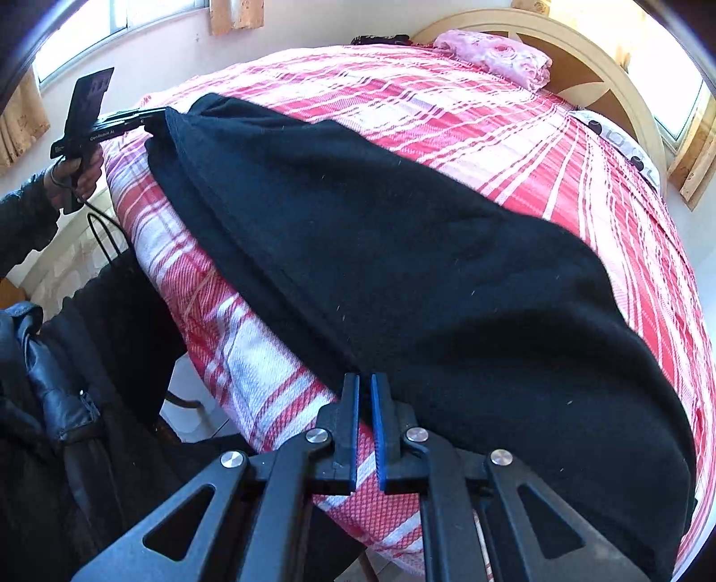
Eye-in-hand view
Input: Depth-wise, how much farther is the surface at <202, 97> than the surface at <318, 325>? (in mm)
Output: 118 millimetres
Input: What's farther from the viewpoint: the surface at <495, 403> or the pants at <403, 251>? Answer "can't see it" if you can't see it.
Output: the pants at <403, 251>
